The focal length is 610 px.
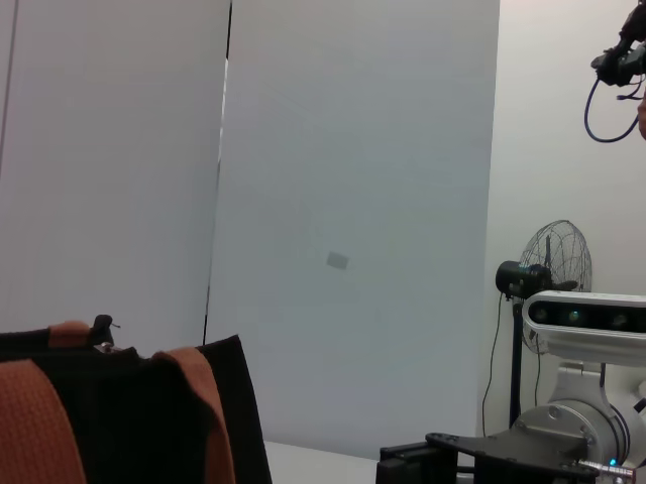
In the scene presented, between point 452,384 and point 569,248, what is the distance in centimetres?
130.7

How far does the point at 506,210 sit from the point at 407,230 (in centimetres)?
127.5

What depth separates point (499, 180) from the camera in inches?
80.23

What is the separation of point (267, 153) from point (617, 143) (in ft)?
4.755

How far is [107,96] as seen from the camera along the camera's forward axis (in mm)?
702

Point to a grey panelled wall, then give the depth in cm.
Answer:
(353, 202), 88.0 cm

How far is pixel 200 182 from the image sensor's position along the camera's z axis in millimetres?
900

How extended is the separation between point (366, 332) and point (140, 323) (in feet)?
1.004

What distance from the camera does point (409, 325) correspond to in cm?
84.9

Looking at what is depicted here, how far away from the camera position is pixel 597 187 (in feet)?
6.405

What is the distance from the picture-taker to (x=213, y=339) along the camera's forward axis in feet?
3.053

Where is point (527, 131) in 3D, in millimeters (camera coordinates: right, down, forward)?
(688, -370, 2020)

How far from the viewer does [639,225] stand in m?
1.913

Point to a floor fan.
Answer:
(557, 264)

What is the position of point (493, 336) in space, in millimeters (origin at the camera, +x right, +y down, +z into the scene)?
(571, 296, 1996)

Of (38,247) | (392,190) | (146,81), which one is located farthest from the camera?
(392,190)

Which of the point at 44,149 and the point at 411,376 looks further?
the point at 411,376

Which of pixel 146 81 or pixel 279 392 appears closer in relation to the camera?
pixel 146 81

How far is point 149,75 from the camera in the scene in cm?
77.3
